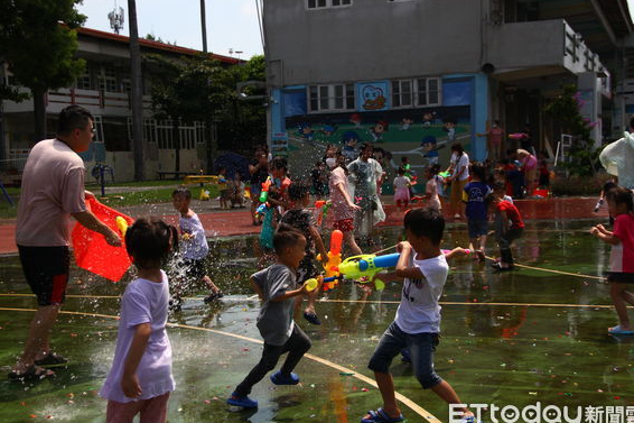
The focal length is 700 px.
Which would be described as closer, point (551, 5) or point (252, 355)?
point (252, 355)

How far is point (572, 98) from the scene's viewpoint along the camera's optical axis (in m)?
24.2

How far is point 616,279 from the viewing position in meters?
6.50

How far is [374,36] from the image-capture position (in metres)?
27.6

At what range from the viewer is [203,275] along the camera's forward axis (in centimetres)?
853

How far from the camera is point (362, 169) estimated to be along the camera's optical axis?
1265cm

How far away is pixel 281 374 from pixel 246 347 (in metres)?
1.35

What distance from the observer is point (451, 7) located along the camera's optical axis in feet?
86.5

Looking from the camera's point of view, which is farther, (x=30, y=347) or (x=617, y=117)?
(x=617, y=117)

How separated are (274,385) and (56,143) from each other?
2.69m

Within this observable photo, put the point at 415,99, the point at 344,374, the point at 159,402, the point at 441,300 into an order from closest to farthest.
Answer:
the point at 159,402 → the point at 344,374 → the point at 441,300 → the point at 415,99

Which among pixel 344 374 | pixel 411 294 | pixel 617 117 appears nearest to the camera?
pixel 411 294

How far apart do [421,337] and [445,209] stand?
14.6m

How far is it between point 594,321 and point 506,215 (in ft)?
10.9

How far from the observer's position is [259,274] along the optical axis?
4984mm

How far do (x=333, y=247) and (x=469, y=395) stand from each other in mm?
1453

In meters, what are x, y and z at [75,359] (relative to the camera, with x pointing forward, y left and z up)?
(6.27, 2.17, -1.33)

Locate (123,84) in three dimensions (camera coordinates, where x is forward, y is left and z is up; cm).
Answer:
(4535, 1255, 822)

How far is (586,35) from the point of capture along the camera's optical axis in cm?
3732

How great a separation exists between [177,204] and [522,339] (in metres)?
4.14

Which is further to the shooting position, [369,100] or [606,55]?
[606,55]

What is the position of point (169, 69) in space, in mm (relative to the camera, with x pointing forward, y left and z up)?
(45507, 9597, 9267)

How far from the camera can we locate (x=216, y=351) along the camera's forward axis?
6.36 metres
